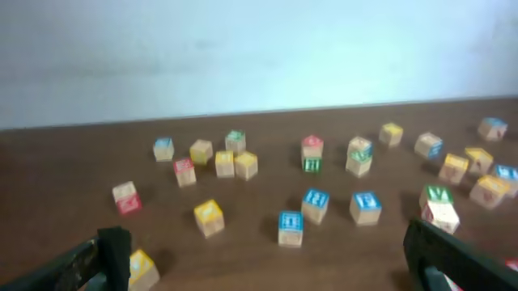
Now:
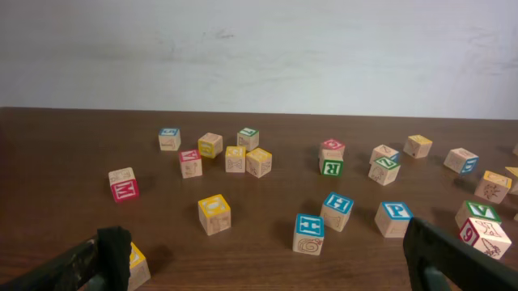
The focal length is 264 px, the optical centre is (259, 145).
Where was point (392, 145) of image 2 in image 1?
[367, 135]
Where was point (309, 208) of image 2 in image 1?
[293, 203]
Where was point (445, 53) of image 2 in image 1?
[414, 42]
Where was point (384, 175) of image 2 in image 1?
[358, 167]
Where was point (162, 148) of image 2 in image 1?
[157, 159]
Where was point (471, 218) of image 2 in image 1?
[429, 201]
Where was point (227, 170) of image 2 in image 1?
[218, 175]
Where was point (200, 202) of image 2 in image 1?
[195, 209]
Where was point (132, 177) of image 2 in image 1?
[133, 191]
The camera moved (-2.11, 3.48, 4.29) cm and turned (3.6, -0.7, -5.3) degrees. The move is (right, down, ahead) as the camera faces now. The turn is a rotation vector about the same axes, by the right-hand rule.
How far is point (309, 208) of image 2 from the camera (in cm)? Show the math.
Same point in image 1: (293, 203)
Lens distortion: small
With the camera's turn undone = (293, 203) rotated by (-3.6, 0.7, 5.3) degrees = (290, 224)
Shift in x = 290 − 309 = -19 px
Pixels from centre = 290 − 259 = 31 px
Depth = (focal length × move right − pixels from centre × move ahead) ÷ shift = (264 × (-2.11) − 31 × 4.29) ÷ (-19) = (-557.04 − 132.99) ÷ (-19) = -690.03 ÷ (-19) = 36.3 cm
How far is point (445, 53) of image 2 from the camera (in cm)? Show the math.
Same point in image 1: (414, 42)
Lens distortion: small
With the camera's turn undone = (414, 42) rotated by (-3.6, 0.7, 5.3) degrees = (423, 75)
Shift in x = 423 − 445 = -22 px
Pixels from centre = 423 − 259 = 164 px
Depth = (focal length × move right − pixels from centre × move ahead) ÷ shift = (264 × (-2.11) − 164 × 4.29) ÷ (-22) = (-557.04 − 703.56) ÷ (-22) = -1260.6 ÷ (-22) = 57.3 cm
